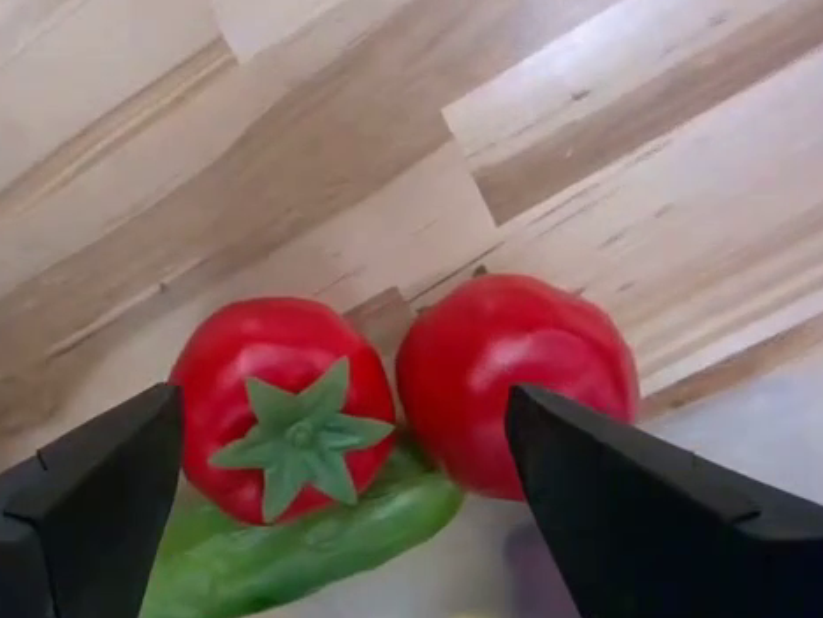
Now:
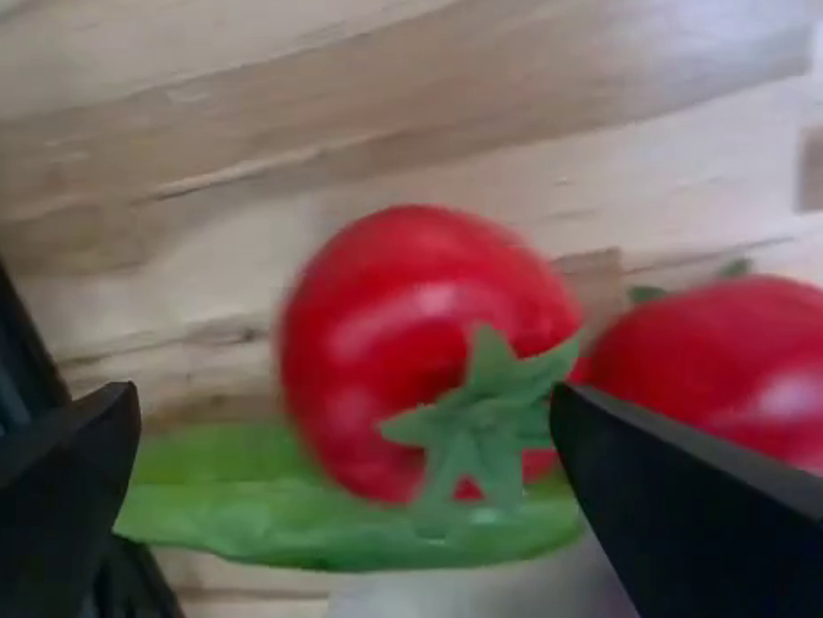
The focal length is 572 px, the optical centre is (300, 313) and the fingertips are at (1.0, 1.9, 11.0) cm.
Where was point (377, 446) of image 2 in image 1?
[236, 477]
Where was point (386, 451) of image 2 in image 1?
[248, 479]
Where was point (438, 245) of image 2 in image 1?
[247, 328]
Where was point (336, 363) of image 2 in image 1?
[196, 429]
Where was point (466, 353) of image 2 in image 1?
[251, 401]
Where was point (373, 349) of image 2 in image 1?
[213, 413]
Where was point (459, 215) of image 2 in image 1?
[264, 301]
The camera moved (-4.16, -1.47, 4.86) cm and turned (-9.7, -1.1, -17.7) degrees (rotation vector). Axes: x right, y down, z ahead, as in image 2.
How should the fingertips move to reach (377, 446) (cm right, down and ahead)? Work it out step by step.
In image 1: (236, 477)
Lens distortion: small
Without the rotation = (236, 477) rotated by (9.7, 1.1, 17.7) degrees = (218, 353)
Shift in x = 218 - 377 = -159 px
Pixels from centre = 218 - 300 = -82 px
Depth = (focal length * move right - pixels from centre * move ahead) / shift = (572 * (-4.16) - (-82) * 4.86) / (-159) = (-2379.52 - (-398.52)) / (-159) = -1981 / (-159) = 12.5 cm
Right of the camera = (x - centre x) * depth / focal length = (377 - 300) * 12.5 / 572 = 1.7 cm
Down from the camera = (y - centre y) * depth / focal length = (446 - 313) * 12.5 / 572 = 2.9 cm
Offset = (right, down, depth) - fingertips = (1.7, 2.9, 12.5) - (1.0, 1.9, 11.0) = (0.7, 1.0, 1.5) cm
Between the fingers? maybe
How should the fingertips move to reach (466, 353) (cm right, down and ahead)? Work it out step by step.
In image 1: (251, 401)
Lens distortion: small
Without the rotation = (251, 401) rotated by (9.7, 1.1, 17.7) degrees = (253, 288)
Shift in x = 253 - 466 = -213 px
Pixels from centre = 253 - 300 = -47 px
Depth = (focal length * move right - pixels from centre * move ahead) / shift = (572 * (-4.16) - (-47) * 4.86) / (-213) = (-2379.52 - (-228.42)) / (-213) = -2151.1 / (-213) = 10.1 cm
Right of the camera = (x - centre x) * depth / focal length = (466 - 300) * 10.1 / 572 = 2.9 cm
Down from the camera = (y - centre y) * depth / focal length = (353 - 313) * 10.1 / 572 = 0.7 cm
Offset = (right, down, depth) - fingertips = (2.9, 0.7, 10.1) - (1.0, 1.9, 11.0) = (1.9, -1.2, -0.9) cm
Between the fingers? maybe
